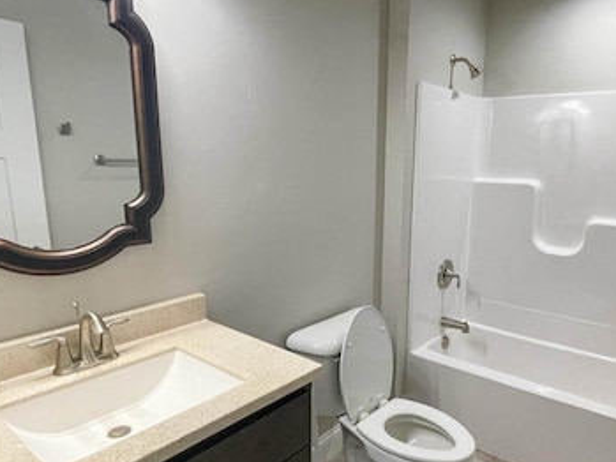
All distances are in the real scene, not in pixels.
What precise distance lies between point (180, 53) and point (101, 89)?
270 millimetres

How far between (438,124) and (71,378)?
1888mm

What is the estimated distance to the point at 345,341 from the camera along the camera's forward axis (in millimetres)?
1793

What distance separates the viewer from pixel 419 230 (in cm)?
229

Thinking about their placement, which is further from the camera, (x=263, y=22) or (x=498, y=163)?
(x=498, y=163)

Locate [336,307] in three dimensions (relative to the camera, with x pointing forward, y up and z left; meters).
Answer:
(2.11, -0.36, -0.15)

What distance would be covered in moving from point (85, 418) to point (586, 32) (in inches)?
110

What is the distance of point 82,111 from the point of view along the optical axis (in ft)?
4.38

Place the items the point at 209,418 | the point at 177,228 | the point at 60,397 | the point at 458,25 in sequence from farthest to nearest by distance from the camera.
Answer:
the point at 458,25 > the point at 177,228 > the point at 60,397 > the point at 209,418

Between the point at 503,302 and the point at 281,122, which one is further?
the point at 503,302

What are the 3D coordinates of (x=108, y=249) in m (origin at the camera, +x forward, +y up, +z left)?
(1.39, -0.06, 0.54)

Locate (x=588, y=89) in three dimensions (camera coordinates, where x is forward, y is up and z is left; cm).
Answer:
(236, 77, -153)

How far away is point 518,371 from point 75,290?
7.49 ft

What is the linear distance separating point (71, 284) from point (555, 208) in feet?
7.63

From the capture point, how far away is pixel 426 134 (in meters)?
2.22

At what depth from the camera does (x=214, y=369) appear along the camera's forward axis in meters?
1.28

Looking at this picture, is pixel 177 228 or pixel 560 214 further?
pixel 560 214

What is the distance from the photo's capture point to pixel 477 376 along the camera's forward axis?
214 centimetres

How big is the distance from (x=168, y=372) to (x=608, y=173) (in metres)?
2.27

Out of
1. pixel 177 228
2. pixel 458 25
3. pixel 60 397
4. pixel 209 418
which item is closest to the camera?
pixel 209 418

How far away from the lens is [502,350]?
8.45 feet

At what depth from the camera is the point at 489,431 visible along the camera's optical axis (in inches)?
83.8

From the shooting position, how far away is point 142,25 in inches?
55.1
